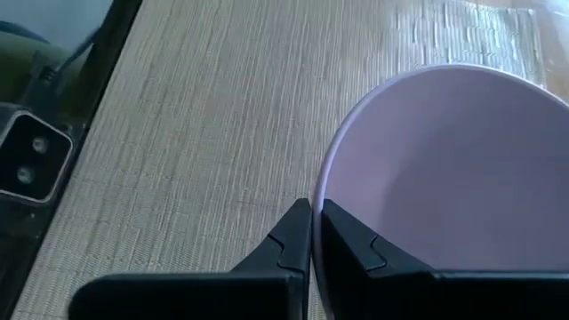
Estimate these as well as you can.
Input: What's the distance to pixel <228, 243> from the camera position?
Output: approximately 7.2 in
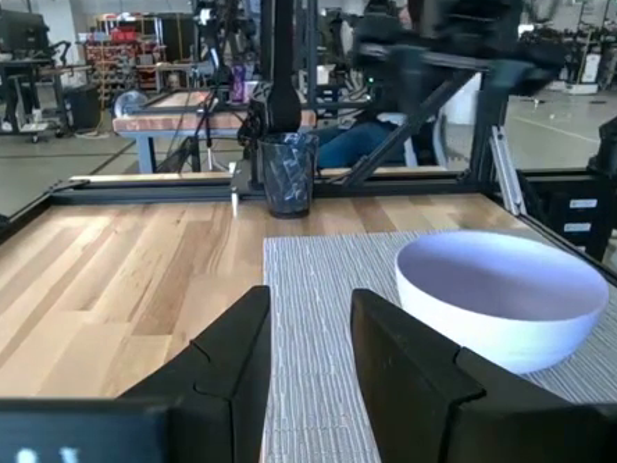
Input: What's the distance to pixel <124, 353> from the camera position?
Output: approximately 15.3 in
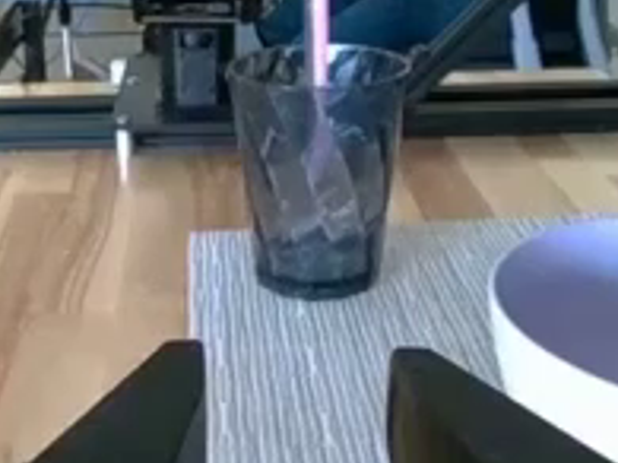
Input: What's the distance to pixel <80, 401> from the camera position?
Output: approximately 17.9 in
